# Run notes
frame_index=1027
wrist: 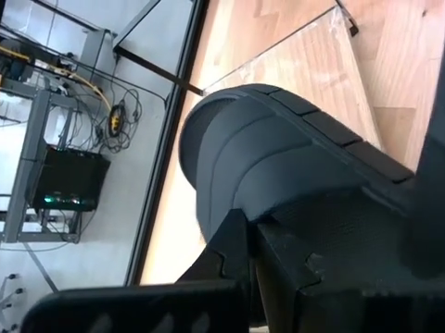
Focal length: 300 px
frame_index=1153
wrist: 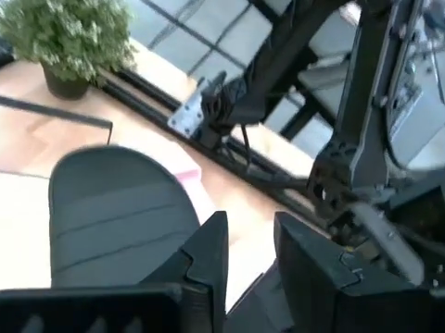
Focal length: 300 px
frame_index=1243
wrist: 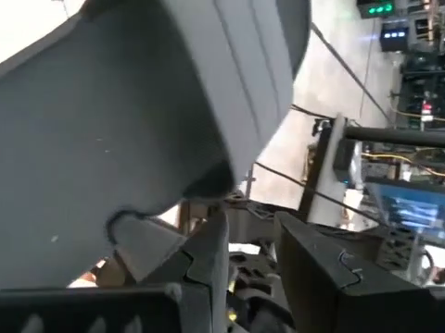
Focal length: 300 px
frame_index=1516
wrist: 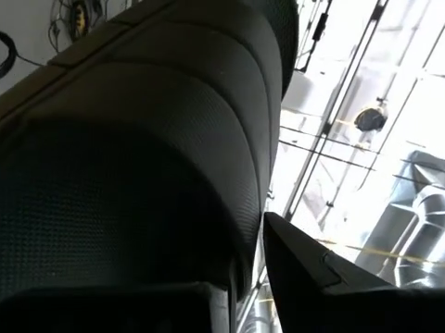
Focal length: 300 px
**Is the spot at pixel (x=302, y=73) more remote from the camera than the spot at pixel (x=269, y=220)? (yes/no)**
Yes

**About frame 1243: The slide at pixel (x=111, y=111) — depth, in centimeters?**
12.0 cm

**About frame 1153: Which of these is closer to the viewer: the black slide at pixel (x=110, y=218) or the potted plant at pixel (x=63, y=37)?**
The black slide

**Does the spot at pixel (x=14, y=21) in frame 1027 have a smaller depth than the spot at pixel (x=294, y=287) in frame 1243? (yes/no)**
No

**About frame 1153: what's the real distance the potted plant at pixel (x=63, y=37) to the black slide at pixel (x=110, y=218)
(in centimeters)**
31.4 cm

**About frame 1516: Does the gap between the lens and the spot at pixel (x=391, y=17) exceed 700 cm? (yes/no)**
No

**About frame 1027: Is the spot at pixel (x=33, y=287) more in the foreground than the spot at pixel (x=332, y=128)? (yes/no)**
No

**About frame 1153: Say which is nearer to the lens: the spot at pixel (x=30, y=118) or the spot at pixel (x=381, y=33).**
The spot at pixel (x=381, y=33)

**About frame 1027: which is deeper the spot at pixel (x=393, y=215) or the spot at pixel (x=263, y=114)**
The spot at pixel (x=263, y=114)

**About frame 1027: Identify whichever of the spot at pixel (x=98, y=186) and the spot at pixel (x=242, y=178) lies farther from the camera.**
The spot at pixel (x=98, y=186)

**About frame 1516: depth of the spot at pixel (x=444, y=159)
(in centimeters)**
252.2 cm

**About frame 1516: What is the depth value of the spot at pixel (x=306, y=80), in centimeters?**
339.4 cm

